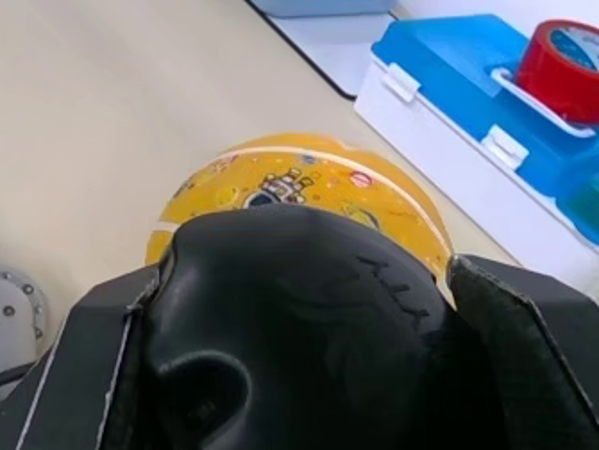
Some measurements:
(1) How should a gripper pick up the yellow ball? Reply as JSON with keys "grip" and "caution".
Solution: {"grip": "close the jaws evenly on opposite sides of the ball", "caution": "squeeze gently so it doesn't deform or roll away"}
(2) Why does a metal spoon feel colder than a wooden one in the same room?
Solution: Metal conducts heat away from your hand faster than wood does.
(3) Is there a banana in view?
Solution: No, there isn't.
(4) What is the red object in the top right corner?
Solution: It is a roll of red tape.
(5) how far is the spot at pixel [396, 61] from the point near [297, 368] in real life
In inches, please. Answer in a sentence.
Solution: I get 23.4 inches.
